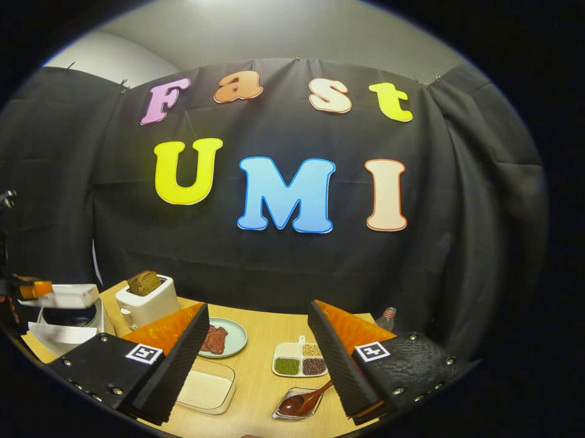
What's the range from the camera to the point at (388, 317)?
Answer: 513 mm
What is the distance between the camera and the point at (196, 187)?
Answer: 768 mm
Where along the depth axis is the point at (167, 241), counting from the camera?
Answer: 779 mm
What's the depth of the point at (226, 296) in this frame?
Answer: 795 mm
Estimate the distance between the camera and the point at (113, 314).
Answer: 435 mm
Quick one: depth of the point at (155, 187)?
Answer: 760 mm
